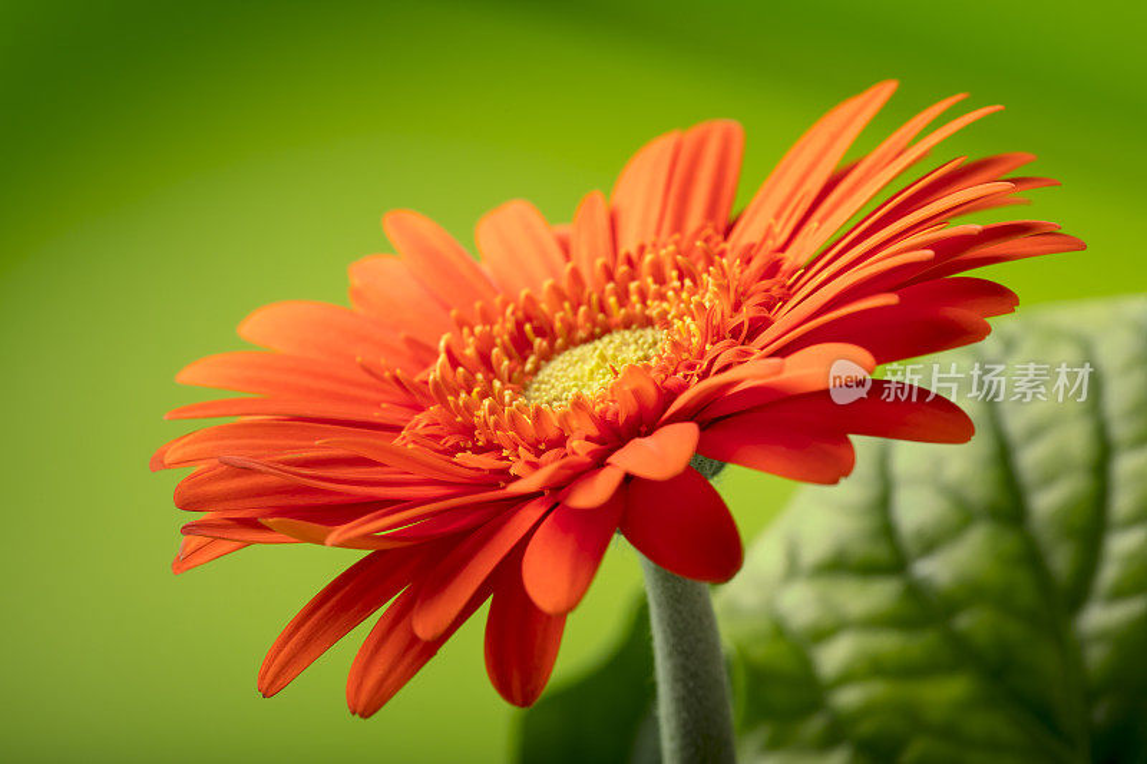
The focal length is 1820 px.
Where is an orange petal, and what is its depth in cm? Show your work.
Position in the image: (336, 614)
Edge pixels: (258, 683), (423, 549)
Size in pixels = sqrt((423 - 258)^2 + (683 - 549)^2) = 213 px
True size ≈ 2.0 cm
Depth = focal length * true size / size in pixels = 1820 * 2.0 / 213 = 17.1 cm
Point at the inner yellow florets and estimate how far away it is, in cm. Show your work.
Position in the image: (592, 366)
Edge pixels: (522, 396), (664, 333)
Size in pixels = sqrt((664 - 522)^2 + (396 - 333)^2) = 155 px
True size ≈ 1.8 cm
Depth = focal length * true size / size in pixels = 1820 * 1.8 / 155 = 21.1 cm
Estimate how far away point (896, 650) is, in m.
0.23
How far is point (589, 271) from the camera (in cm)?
22.9
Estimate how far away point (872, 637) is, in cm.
23.7
